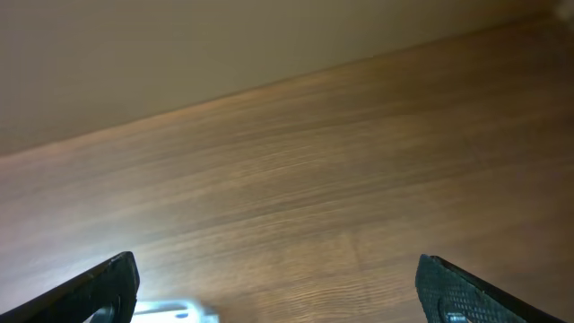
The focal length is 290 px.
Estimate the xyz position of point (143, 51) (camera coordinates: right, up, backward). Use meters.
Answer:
(-0.198, 0.152, -0.404)

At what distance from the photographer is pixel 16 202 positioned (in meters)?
0.479

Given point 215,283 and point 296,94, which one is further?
point 296,94

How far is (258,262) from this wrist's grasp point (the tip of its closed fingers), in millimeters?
319

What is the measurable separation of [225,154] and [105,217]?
0.209 m

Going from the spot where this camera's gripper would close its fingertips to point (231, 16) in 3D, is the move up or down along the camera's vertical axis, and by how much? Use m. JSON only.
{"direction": "up", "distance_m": 0.229}

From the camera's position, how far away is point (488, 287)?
69 mm

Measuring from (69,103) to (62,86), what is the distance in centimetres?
3.8

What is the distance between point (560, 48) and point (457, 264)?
0.434 m

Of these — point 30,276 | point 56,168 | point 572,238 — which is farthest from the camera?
point 56,168

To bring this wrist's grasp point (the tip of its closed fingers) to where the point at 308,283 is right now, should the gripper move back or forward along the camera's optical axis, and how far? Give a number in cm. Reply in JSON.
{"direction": "forward", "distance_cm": 28.1}

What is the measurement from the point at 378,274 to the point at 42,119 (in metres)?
0.565

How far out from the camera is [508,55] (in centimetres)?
50.6

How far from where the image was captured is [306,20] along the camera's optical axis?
1.399 feet

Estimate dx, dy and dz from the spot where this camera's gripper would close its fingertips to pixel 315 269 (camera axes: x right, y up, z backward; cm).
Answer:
(4.1, -10.9, -28.8)

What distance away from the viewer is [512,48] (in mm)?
511

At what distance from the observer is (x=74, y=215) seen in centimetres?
45.7

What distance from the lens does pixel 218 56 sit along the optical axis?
444 mm

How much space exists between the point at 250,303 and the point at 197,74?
34.9cm

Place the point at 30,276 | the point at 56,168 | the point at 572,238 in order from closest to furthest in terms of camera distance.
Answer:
1. the point at 572,238
2. the point at 30,276
3. the point at 56,168

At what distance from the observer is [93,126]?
51.3 cm

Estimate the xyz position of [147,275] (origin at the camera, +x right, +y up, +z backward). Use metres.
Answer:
(-0.191, -0.161, -0.403)

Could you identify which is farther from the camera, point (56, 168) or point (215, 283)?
point (56, 168)

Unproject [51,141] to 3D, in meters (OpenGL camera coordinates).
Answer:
(-0.419, 0.034, -0.518)

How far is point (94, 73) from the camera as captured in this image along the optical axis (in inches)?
16.36

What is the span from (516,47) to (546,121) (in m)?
0.159
